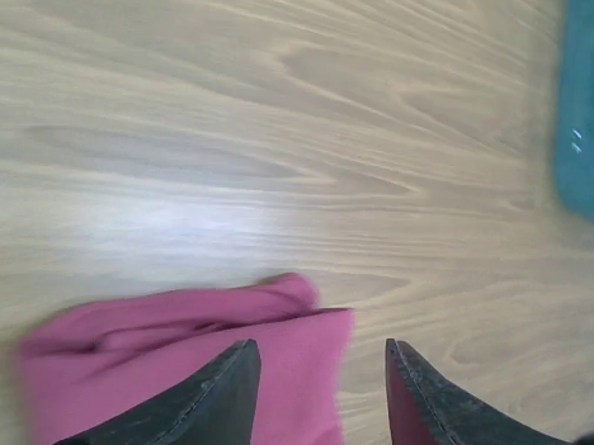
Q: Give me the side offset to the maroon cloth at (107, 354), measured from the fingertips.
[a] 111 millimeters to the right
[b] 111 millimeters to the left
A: b
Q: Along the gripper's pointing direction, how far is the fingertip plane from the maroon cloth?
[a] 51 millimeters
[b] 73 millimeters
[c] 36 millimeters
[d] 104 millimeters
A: a
